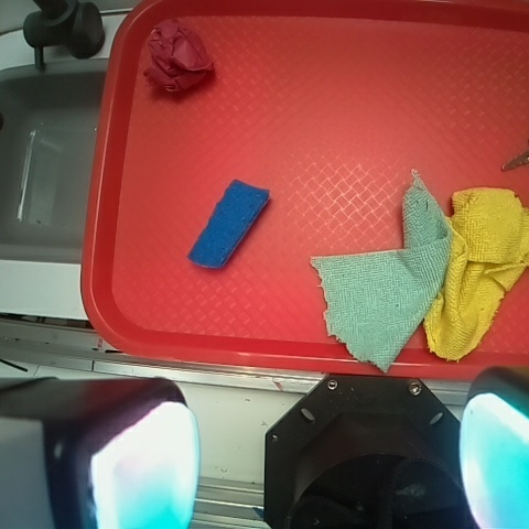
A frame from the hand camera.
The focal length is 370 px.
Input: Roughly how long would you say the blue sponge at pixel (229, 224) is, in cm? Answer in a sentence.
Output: The longest measurement of the blue sponge at pixel (229, 224) is around 7 cm.
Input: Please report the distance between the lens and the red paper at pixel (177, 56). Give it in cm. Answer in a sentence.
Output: Seen from the camera, the red paper at pixel (177, 56) lies at a depth of 25 cm.
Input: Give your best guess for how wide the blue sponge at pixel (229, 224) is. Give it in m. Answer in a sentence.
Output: The blue sponge at pixel (229, 224) is approximately 0.03 m in width.
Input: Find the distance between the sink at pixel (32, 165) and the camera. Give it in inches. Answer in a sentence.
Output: The camera sees the sink at pixel (32, 165) at a depth of 12 in.
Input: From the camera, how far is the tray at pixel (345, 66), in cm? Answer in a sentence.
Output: The tray at pixel (345, 66) has a depth from the camera of 29 cm.
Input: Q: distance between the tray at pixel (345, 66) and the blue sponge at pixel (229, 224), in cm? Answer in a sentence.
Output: The 3D distance between the tray at pixel (345, 66) and the blue sponge at pixel (229, 224) comes to 16 cm.
